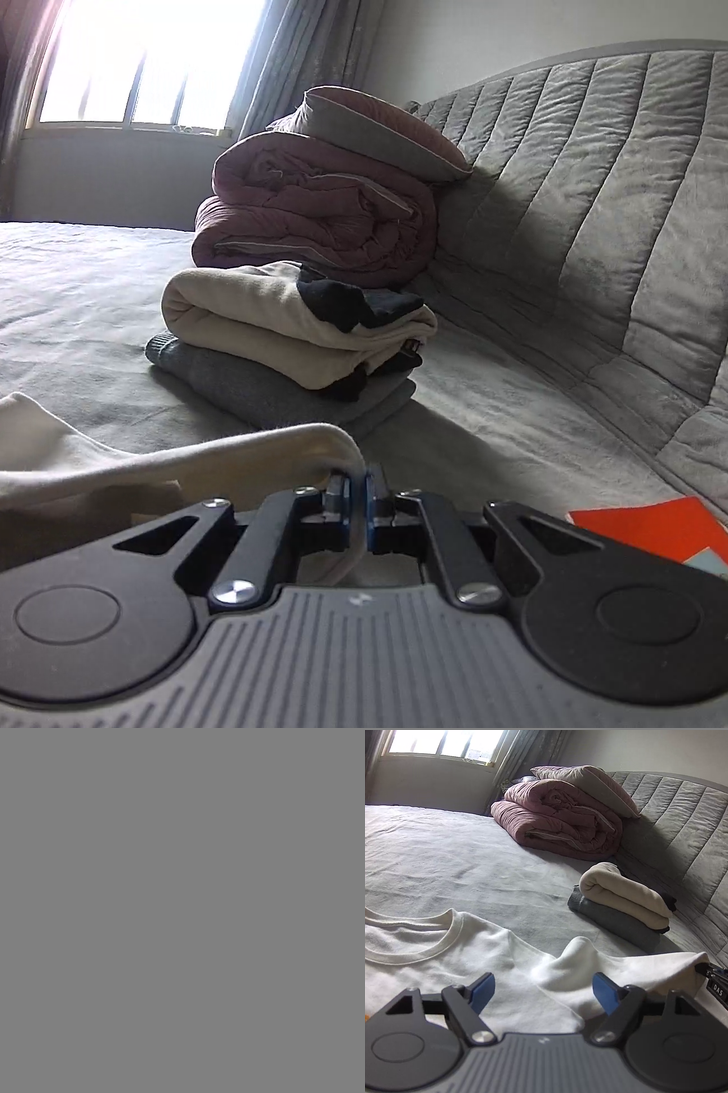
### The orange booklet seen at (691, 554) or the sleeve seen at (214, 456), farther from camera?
orange booklet

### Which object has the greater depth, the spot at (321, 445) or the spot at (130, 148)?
spot at (130, 148)

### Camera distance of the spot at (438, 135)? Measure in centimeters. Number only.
79.2

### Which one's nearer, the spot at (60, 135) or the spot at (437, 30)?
spot at (437, 30)

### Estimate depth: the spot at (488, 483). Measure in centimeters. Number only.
27.3

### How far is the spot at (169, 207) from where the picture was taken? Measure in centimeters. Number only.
201.7

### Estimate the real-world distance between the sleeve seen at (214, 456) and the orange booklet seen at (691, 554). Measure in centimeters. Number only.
30.3

